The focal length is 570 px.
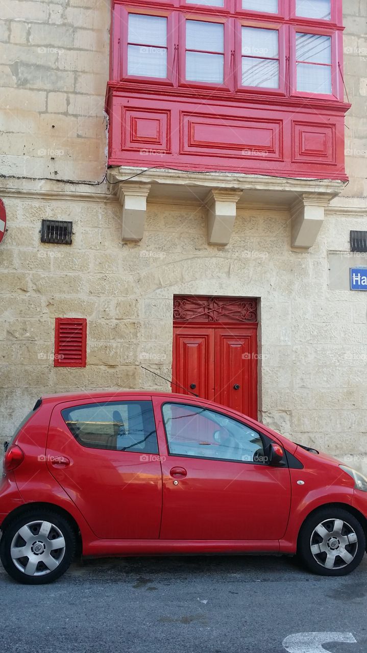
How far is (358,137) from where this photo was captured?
934cm

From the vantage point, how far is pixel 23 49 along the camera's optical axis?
8625 mm

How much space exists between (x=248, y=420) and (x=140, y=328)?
378cm

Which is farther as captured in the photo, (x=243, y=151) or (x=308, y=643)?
(x=243, y=151)

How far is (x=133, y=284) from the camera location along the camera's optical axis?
8562 mm

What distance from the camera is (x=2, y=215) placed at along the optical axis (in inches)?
318

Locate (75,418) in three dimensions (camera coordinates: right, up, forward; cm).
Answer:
(-90, -77, 480)

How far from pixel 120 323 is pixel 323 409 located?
3389 millimetres

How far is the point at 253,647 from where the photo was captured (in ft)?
11.6

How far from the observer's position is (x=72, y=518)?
4613 mm

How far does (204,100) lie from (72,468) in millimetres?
5808

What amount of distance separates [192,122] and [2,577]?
20.6 ft

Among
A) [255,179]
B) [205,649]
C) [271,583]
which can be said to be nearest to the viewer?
[205,649]

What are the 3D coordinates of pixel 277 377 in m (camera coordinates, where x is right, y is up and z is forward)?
(1.44, -0.79, 8.80)

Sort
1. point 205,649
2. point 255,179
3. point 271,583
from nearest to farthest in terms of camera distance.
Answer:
1. point 205,649
2. point 271,583
3. point 255,179

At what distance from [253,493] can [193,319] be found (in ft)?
14.5

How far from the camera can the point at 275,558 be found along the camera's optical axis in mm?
5320

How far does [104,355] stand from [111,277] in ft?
3.82

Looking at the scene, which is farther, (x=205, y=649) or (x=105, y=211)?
(x=105, y=211)

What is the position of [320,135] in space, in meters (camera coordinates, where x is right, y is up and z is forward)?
(2.04, 2.84, 8.50)

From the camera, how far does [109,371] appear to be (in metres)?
8.39

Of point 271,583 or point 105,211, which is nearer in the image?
point 271,583

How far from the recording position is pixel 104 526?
4.59 meters
